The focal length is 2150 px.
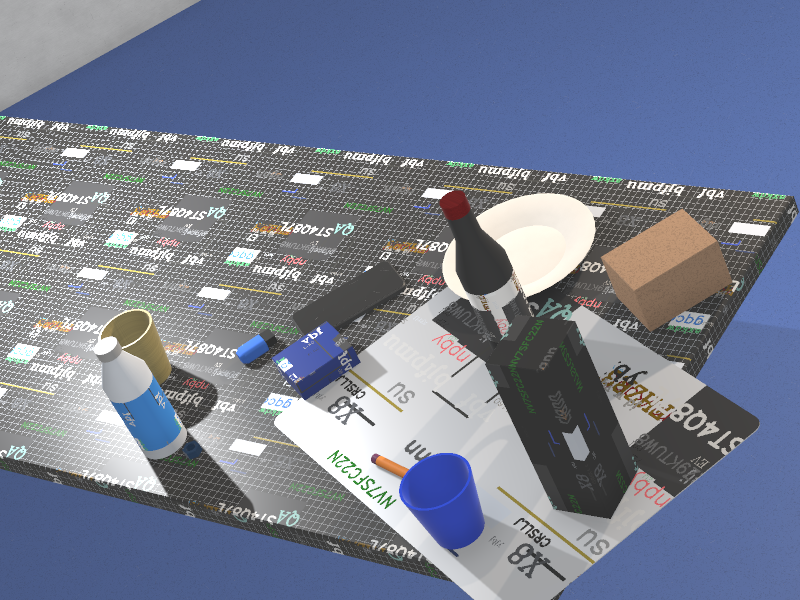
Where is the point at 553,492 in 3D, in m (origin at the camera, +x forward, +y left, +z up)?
(2.245, -0.160, -0.201)

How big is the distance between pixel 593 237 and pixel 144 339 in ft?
1.843

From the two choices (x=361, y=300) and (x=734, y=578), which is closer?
(x=361, y=300)

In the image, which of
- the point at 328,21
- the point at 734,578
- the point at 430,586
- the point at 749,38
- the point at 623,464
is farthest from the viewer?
the point at 328,21

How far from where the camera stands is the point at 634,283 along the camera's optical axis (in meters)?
2.392

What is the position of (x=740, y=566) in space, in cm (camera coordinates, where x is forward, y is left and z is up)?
(307.5, -48.7, -38.1)

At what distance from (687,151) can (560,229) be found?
1.279m

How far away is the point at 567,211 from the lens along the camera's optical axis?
2.615 m

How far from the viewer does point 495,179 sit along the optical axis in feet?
9.004

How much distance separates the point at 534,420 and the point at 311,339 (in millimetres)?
492

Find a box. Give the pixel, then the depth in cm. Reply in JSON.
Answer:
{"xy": [562, 415], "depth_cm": 213.5}

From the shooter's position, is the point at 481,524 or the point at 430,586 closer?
the point at 481,524

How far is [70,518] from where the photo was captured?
3.706 metres

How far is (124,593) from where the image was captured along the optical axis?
3.513 meters

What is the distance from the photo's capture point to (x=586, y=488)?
7.245 ft

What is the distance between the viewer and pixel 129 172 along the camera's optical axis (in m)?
3.081

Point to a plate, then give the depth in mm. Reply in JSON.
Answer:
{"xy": [534, 239], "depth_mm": 2615}

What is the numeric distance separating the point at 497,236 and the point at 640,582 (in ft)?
2.365

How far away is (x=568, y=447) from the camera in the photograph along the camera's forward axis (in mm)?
2171
